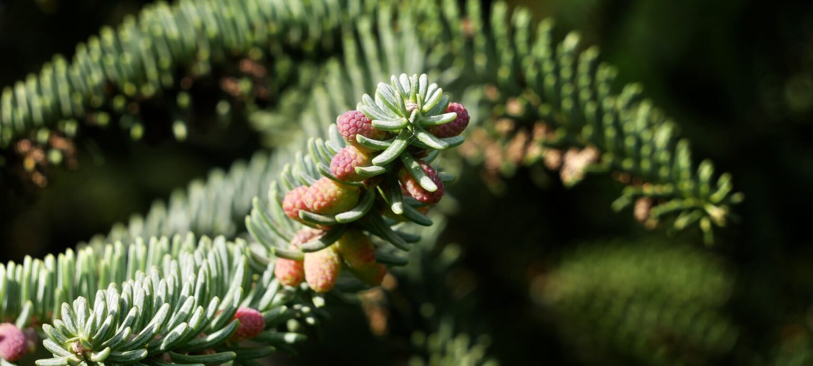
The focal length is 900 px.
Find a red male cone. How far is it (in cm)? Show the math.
Position in the image: (294, 267)
Endpoints: (283, 284), (309, 228)
Size in pixels = √((309 − 283)² + (284 − 228)²) = 62 px
Real size ≈ 1.3 cm
Depth = focal length × real size / size in pixels = 900 × 1.3 / 62 = 18.9 cm
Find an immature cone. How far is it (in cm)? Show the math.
Position in the image: (361, 257)
Endpoints: (345, 232), (379, 284)
Size in pixels = √((379 − 345)² + (284 − 232)²) = 62 px
Real size ≈ 1.2 cm
Depth = focal length × real size / size in pixels = 900 × 1.2 / 62 = 17.4 cm
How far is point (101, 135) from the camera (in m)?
0.24
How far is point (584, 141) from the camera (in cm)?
23.3
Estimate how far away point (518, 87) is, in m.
0.24
